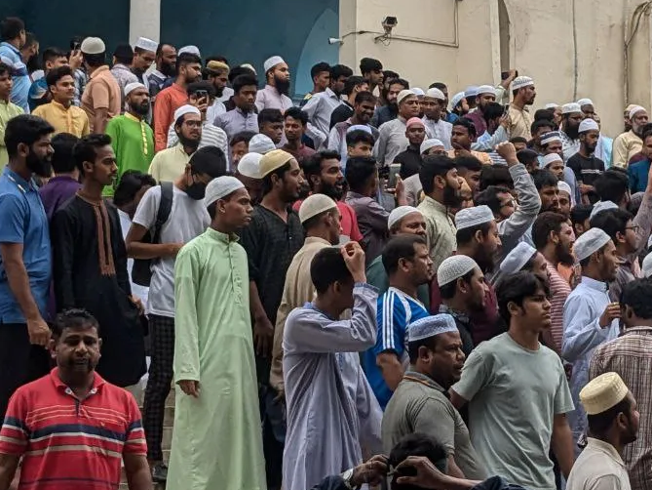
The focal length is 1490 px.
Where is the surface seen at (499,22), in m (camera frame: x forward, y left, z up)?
(19.68, -2.31, 2.96)

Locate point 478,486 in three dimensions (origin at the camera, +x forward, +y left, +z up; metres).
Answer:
(5.04, -0.51, -0.81)

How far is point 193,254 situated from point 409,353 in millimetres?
1589

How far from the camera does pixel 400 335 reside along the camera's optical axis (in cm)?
687

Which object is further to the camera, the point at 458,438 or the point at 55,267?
the point at 55,267

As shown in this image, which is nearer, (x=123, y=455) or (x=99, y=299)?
(x=123, y=455)

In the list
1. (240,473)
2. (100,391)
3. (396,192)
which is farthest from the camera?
(396,192)

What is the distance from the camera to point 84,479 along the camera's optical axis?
18.8 feet

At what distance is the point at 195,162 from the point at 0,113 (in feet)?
8.60

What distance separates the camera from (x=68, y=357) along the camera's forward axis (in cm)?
574

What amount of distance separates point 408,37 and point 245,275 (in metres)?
10.3

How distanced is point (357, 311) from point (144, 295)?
2961 millimetres

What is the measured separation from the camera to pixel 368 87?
43.8 ft

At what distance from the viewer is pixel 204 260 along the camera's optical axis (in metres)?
7.46

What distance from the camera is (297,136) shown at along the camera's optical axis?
37.1 ft

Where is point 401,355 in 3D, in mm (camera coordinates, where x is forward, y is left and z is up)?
(7033, -353, -520)

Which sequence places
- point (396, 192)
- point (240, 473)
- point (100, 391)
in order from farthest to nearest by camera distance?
point (396, 192) > point (240, 473) > point (100, 391)

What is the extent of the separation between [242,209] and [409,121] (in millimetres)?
4919

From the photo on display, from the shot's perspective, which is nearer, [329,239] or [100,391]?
[100,391]

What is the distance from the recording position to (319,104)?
1337cm

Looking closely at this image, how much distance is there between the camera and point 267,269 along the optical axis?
7.96 metres

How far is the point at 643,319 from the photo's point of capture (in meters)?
7.18

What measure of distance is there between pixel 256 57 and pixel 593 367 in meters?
12.9
